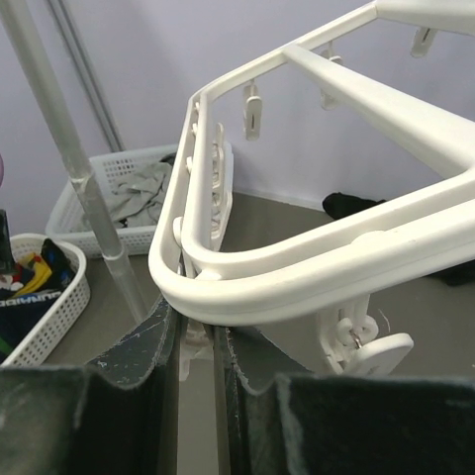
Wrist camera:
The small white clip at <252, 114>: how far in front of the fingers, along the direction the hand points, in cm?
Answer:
23.7cm
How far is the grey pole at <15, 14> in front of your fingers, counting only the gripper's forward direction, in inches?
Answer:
7.8in
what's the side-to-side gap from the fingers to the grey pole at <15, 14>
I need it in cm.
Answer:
Left by 12.4cm
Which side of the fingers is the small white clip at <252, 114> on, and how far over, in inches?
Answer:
Right by 1.7in
